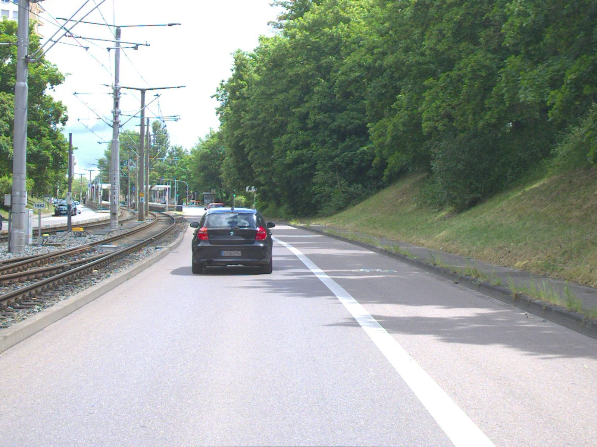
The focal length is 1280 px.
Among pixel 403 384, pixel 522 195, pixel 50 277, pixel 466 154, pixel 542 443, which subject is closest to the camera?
pixel 542 443

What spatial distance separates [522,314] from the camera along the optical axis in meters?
17.9

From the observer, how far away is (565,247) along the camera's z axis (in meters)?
26.3

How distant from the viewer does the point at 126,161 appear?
66984 mm

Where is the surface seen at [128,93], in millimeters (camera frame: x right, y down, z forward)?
(-8941, -6802, 67114)

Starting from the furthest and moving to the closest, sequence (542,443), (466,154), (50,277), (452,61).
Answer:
(452,61) > (466,154) > (50,277) > (542,443)

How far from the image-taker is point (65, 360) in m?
12.2

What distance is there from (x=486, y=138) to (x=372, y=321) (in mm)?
30901

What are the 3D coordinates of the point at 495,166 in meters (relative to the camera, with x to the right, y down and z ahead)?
(7.01, -2.01, 45.57)

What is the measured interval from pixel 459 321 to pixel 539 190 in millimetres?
24809

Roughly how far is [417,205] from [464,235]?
87.2 ft

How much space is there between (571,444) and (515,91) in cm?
3079

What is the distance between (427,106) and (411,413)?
1854 inches

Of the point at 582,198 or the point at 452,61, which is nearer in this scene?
the point at 582,198

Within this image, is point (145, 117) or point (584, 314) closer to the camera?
point (584, 314)

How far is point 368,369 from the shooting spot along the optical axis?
11665mm

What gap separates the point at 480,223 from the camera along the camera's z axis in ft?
130

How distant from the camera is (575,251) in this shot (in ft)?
82.5

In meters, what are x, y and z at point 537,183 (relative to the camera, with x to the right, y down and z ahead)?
(8.14, -1.36, 43.61)

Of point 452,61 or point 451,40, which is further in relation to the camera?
point 452,61

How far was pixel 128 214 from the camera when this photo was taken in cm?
6703

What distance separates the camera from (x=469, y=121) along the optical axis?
48209 mm

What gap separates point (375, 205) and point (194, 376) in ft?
219
